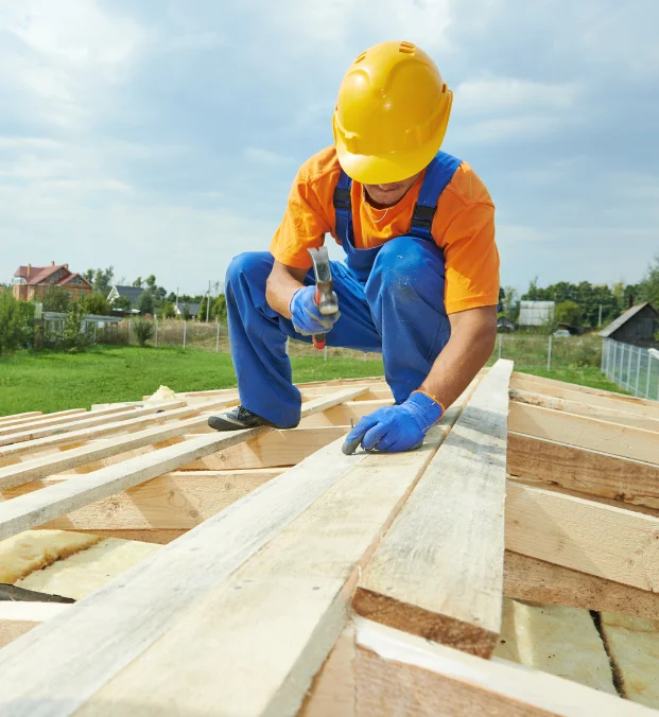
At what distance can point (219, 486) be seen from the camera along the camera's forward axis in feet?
6.13

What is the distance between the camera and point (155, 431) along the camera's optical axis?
8.77ft

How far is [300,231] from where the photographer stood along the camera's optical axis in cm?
246

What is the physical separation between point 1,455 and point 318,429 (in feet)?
4.71

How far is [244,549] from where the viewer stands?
0.90m

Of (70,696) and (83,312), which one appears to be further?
(83,312)

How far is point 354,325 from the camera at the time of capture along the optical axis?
2.74 meters

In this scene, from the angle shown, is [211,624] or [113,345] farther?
[113,345]

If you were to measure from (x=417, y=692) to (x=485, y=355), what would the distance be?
1590mm

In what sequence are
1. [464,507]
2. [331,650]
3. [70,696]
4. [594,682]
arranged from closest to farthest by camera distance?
[70,696], [331,650], [464,507], [594,682]

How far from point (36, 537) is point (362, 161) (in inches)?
84.5

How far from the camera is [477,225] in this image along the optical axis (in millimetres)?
2145

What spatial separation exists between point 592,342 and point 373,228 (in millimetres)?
29977

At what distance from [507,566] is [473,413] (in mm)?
902

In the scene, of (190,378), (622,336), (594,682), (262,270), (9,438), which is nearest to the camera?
(594,682)

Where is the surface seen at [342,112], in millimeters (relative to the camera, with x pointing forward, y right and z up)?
(2160, 47, 906)

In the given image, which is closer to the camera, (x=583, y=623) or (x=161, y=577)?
(x=161, y=577)

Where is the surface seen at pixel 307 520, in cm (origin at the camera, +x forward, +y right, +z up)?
(104, -4, -29)

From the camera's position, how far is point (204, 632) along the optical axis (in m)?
0.66

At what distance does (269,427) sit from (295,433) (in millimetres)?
173

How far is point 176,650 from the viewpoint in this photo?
631mm

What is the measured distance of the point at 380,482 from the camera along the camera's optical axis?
4.31 feet

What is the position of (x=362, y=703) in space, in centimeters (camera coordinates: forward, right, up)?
(67, 4, -39)
